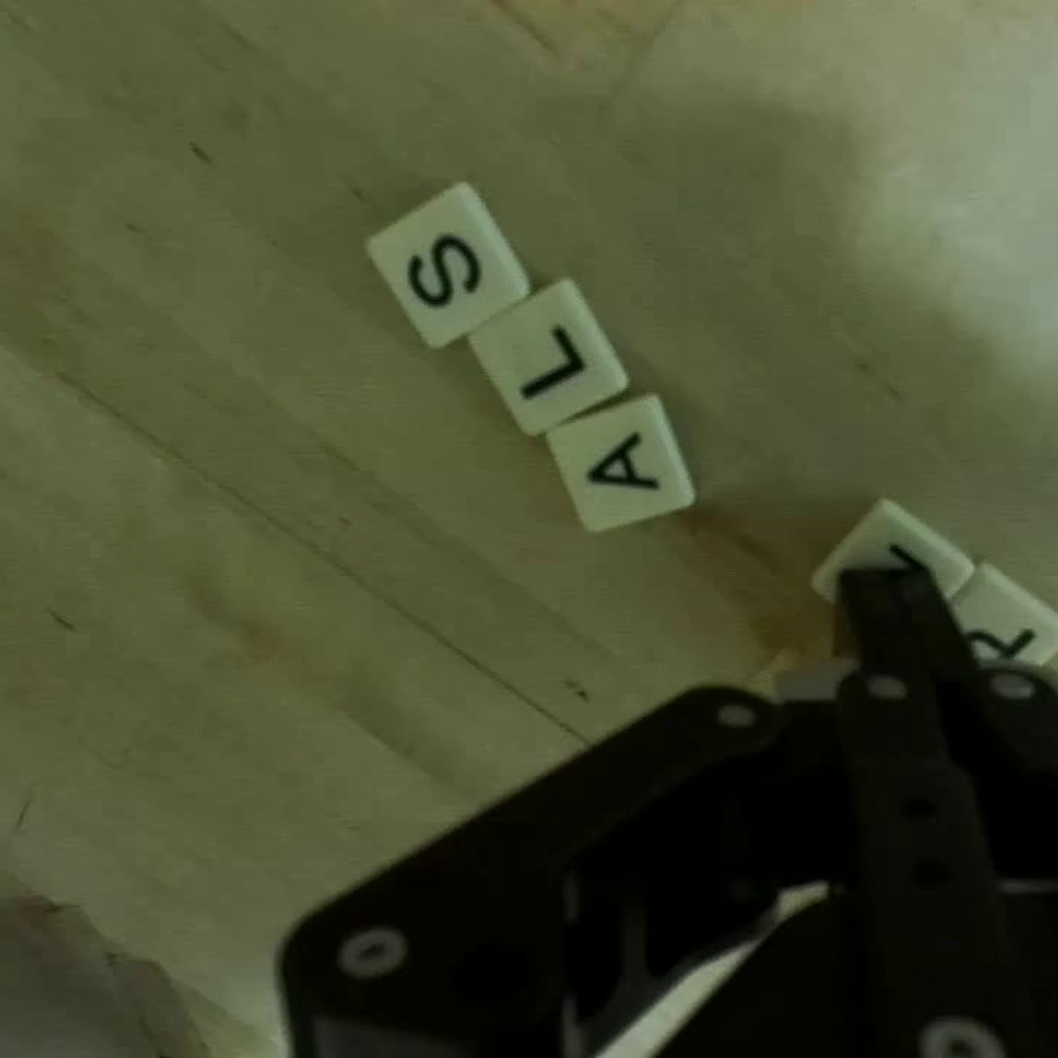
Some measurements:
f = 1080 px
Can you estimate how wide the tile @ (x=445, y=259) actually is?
about 0.019 metres
